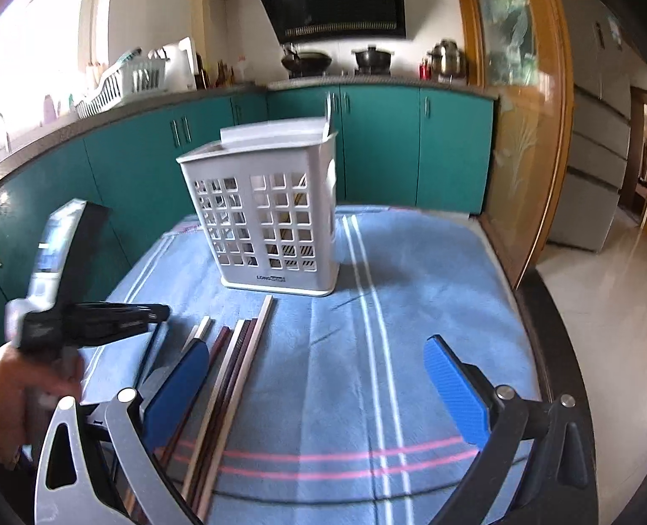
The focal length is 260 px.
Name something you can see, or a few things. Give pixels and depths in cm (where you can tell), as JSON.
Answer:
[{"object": "blue cloth", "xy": [427, 287], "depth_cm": 26.4}, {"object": "wooden-framed glass door", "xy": [520, 140]}]

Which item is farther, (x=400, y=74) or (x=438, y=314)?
(x=400, y=74)

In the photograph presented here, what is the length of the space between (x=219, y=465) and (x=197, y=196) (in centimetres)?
23.4

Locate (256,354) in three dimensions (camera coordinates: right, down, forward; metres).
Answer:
(-0.060, 0.083, 0.217)

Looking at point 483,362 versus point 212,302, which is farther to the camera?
point 212,302

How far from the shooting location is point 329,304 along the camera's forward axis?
260 millimetres

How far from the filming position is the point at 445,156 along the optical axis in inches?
47.89

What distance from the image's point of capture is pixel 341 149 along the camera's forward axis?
1.34 m

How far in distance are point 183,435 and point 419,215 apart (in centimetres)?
39.6

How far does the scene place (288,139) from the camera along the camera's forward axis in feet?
0.79

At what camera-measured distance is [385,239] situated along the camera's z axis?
1.092 ft

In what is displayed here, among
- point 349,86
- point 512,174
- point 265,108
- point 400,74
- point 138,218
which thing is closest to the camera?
point 138,218

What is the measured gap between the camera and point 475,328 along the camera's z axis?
21.6 cm

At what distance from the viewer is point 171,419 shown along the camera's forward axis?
67 mm

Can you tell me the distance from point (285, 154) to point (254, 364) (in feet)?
0.58

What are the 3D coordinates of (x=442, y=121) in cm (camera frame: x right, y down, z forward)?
(62.3, -73.4, 110.6)

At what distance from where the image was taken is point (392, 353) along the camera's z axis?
0.21 metres

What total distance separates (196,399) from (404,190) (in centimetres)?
145.0
